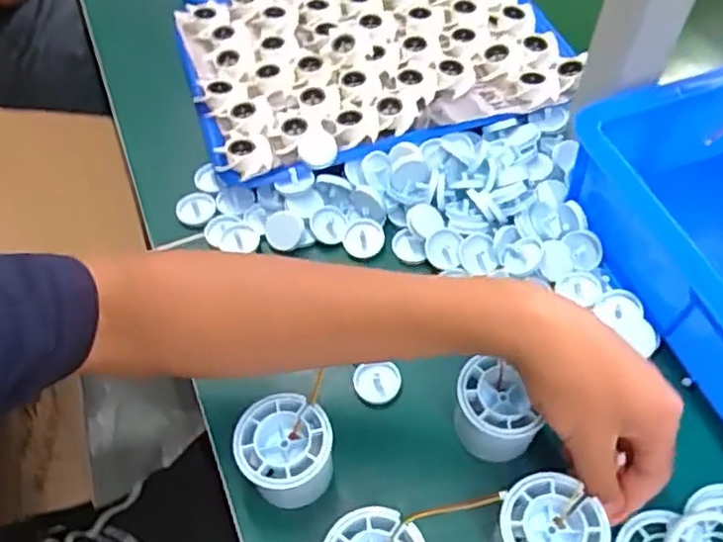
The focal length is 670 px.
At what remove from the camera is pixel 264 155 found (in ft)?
1.742

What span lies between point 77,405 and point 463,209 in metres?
0.773

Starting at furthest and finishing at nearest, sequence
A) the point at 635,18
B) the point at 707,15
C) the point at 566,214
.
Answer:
the point at 707,15
the point at 566,214
the point at 635,18

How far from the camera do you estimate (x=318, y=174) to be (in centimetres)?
52.6

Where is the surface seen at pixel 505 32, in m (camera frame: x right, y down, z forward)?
(0.132, -0.219, 0.609)

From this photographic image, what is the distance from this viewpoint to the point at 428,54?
1.929 ft

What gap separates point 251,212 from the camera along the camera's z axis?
1.745 ft

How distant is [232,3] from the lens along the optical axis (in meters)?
0.642

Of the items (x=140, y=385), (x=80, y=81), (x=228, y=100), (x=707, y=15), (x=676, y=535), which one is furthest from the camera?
(x=140, y=385)

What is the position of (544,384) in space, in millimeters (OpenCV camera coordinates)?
(92, 57, 333)

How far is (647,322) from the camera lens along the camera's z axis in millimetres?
453

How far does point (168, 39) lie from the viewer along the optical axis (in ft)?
2.801

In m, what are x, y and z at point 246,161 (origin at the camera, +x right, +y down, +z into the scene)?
(-0.090, -0.086, 0.521)

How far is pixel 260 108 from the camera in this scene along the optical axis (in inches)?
21.76

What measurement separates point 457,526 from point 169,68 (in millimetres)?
716

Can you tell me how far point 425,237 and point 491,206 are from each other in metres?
0.056

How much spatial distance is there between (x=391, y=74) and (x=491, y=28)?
117 mm

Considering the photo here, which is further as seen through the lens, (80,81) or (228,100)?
(80,81)

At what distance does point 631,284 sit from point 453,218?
0.138 metres

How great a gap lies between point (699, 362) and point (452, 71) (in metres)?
0.306

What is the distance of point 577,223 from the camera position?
0.499 meters

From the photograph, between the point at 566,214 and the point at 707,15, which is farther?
the point at 707,15

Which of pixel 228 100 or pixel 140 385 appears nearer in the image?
pixel 228 100
